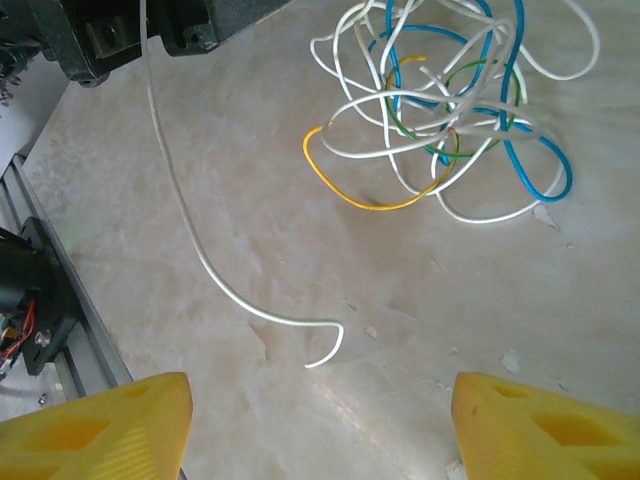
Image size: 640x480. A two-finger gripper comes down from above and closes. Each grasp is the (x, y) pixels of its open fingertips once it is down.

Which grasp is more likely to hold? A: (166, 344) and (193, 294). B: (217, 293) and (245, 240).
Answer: B

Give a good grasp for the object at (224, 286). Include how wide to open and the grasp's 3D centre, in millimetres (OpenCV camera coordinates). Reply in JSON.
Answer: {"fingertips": [[228, 313], [255, 258]], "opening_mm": 32, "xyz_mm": [-41, 22, 209]}

